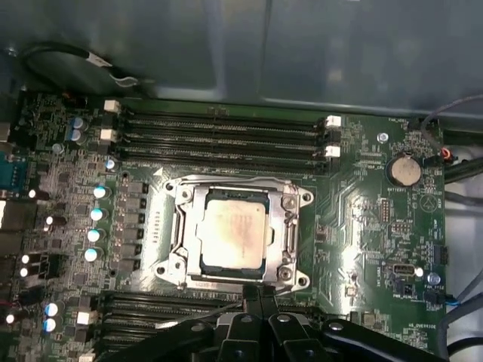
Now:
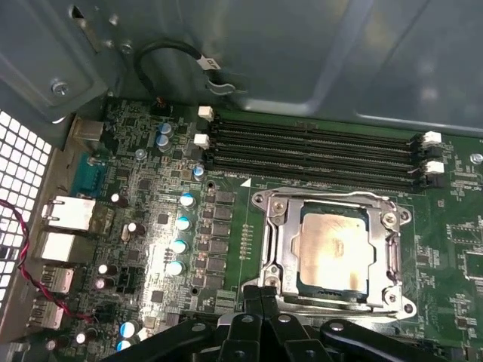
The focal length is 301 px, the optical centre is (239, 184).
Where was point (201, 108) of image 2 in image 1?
[106, 102]
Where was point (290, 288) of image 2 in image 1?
[194, 268]
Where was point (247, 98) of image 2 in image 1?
[158, 86]
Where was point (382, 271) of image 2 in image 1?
[278, 250]
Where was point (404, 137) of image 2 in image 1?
[311, 120]
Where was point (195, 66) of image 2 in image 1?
[89, 63]
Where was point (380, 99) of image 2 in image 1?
[279, 85]
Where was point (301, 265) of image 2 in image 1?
[204, 247]
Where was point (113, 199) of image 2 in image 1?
[31, 195]
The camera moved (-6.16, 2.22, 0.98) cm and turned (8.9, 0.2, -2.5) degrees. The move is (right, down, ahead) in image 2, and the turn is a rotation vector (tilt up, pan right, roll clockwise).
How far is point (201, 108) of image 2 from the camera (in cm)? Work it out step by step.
Same point in image 1: (106, 102)
Lens distortion: small
Without the rotation = (106, 102) rotated by (-8.9, -0.2, 2.5) degrees = (111, 145)
Disparity in x = 111 − 201 = -90 px
Pixels from centre = 111 − 239 = -128 px
Depth = (focal length × move right − pixels from centre × move ahead) ÷ disparity = (301 × (-6.16) − (-128) × 0.98) ÷ (-90) = (-1854.16 − (-125.44)) ÷ (-90) = -1728.72 ÷ (-90) = 19.2 cm
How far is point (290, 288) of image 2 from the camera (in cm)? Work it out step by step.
Same point in image 1: (194, 268)
Lens distortion: small
Without the rotation = (194, 268) rotated by (-8.9, -0.2, 2.5) degrees = (185, 319)
Disparity in x = 185 − 290 = -105 px
Pixels from centre = 185 − 239 = -54 px
Depth = (focal length × move right − pixels from centre × move ahead) ÷ disparity = (301 × (-6.16) − (-54) × 0.98) ÷ (-105) = (-1854.16 − (-52.92)) ÷ (-105) = -1801.24 ÷ (-105) = 17.2 cm
